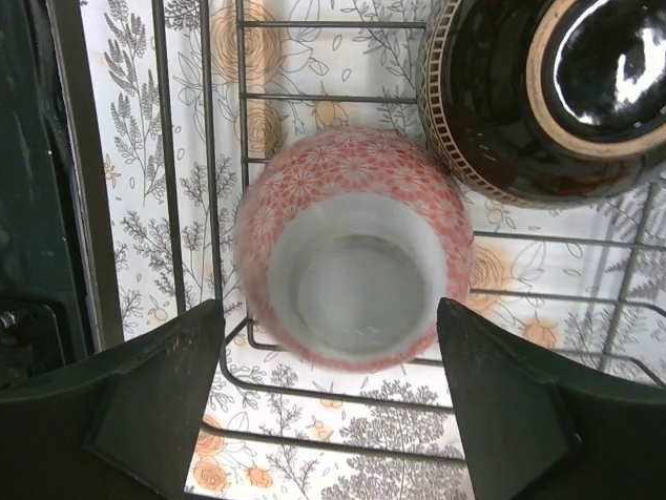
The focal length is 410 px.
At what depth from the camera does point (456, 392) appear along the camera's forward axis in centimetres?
12.7

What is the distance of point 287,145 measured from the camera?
0.731 ft

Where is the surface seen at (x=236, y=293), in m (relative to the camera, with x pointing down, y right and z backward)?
(0.027, -0.060, -0.256)

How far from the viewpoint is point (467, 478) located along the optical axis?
27.6 centimetres

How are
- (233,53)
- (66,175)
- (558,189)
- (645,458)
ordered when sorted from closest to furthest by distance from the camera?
(645,458)
(558,189)
(233,53)
(66,175)

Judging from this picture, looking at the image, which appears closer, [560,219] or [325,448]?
[560,219]

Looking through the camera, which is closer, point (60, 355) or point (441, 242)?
point (441, 242)

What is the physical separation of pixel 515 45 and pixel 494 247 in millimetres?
121

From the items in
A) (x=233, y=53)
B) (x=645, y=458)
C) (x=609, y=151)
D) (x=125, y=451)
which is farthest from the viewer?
(x=233, y=53)

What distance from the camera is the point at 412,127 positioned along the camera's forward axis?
0.692 ft

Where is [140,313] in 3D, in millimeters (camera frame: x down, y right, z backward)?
(42, -127, -271)

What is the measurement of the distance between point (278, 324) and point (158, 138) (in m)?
0.135

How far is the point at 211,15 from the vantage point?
0.208 m

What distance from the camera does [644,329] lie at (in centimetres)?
22.7

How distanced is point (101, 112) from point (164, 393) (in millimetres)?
196

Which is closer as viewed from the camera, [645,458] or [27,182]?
[645,458]

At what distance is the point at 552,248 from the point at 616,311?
5.3 centimetres

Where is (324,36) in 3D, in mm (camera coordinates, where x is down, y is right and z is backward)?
(-105, -4, -203)

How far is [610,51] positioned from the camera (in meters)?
0.117

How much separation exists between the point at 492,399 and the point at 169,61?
22.0cm

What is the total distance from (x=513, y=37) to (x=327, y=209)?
8.1 cm

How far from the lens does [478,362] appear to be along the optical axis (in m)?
0.108

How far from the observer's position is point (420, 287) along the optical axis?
0.151m
